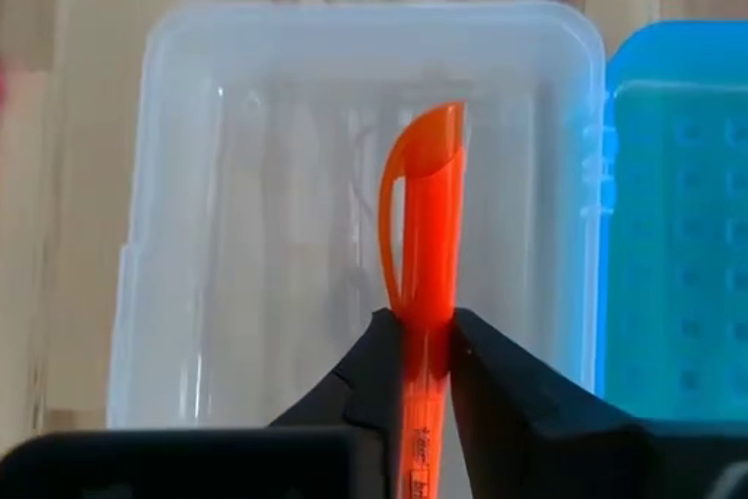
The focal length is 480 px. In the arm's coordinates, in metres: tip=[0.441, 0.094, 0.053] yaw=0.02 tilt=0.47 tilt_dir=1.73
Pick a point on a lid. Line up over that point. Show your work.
Lid: pixel (719, 312)
Going straight down, the gripper lands at: (426, 319)
Error right in the image ≈ 0.101 m
Error up in the image ≈ 0.002 m
Image right, in the arm's axes = (cos(yaw), sin(yaw)) = (cos(0.02), sin(0.02)) = (1.000, 0.020)
Image up, in the arm's axes = (-sin(yaw), cos(yaw)) = (-0.020, 1.000)
Move = error right × image right + error up × image up = 0.101 × (1.000, 0.020) + 0.002 × (-0.020, 1.000) = (0.101, 0.004) m
New position = tip + move = (0.441, 0.094) + (0.101, 0.004) = (0.542, 0.098) m
Length of the move = √(0.101² + 0.004²) = 0.101 m
Already lined up (within 0.02 m)? 0.101 ≥ 0.02, so no
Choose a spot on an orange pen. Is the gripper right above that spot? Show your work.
Orange pen: pixel (427, 153)
Going straight down, the gripper lands at: (426, 319)
Error right in the image ≈ 0.000 m
Error up in the image ≈ 0.036 m
Image right, in the arm's axes = (cos(yaw), sin(yaw)) = (cos(0.02), sin(0.02)) = (1.000, 0.020)
Image up, in the arm's axes = (-sin(yaw), cos(yaw)) = (-0.020, 1.000)
Move = error right × image right + error up × image up = 0.000 × (1.000, 0.020) + 0.036 × (-0.020, 1.000) = (-0.001, 0.036) m
New position = tip + move = (0.441, 0.094) + (-0.001, 0.036) = (0.440, 0.130) m
Length of the move = √((-0.001)² + 0.036²) = 0.036 m
Lined up (within 0.02 m)? 0.036 ≥ 0.02, so no
